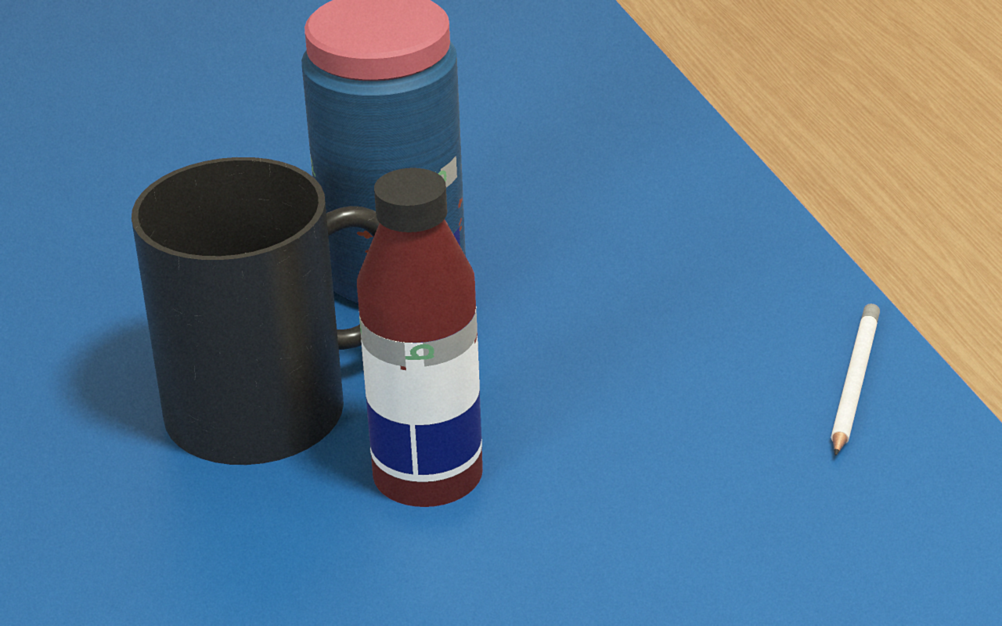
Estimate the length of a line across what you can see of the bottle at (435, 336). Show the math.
True size ≈ 5.0 cm
Opposite edges: (362, 340), (477, 334)
Size in the image = √((477 − 362)² + (340 − 334)²) = 115 px
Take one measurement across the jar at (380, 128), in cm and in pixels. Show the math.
True size ≈ 7.4 cm
Opposite edges: (308, 131), (459, 125)
Size in the image = √((459 − 308)² + (131 − 125)²) = 151 px
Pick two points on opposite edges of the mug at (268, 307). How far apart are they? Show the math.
True size ≈ 14.1 cm
Opposite edges: (245, 157), (292, 455)
Size in the image = √((292 − 245)² + (455 − 157)²) = 302 px
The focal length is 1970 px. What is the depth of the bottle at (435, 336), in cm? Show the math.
Distance from the camera = focal length × true size ÷ size in the image = 1970 × 5.0 ÷ 115 = 85.7 cm
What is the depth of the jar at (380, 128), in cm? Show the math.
Distance from the camera = focal length × true size ÷ size in the image = 1970 × 7.4 ÷ 151 = 96.5 cm
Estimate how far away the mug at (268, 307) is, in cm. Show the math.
Distance from the camera = focal length × true size ÷ size in the image = 1970 × 14.1 ÷ 302 = 92.0 cm
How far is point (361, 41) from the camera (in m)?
0.939
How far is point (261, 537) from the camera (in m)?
0.874
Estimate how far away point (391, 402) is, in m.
0.857
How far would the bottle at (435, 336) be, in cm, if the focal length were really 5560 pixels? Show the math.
Distance from the camera = focal length × true size ÷ size in the image = 5560 × 5.0 ÷ 115 = 241.7 cm
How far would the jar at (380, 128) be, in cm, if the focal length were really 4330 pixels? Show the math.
Distance from the camera = focal length × true size ÷ size in the image = 4330 × 7.4 ÷ 151 = 212.2 cm
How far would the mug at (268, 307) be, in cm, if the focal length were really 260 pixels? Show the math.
Distance from the camera = focal length × true size ÷ size in the image = 260 × 14.1 ÷ 302 = 12.1 cm
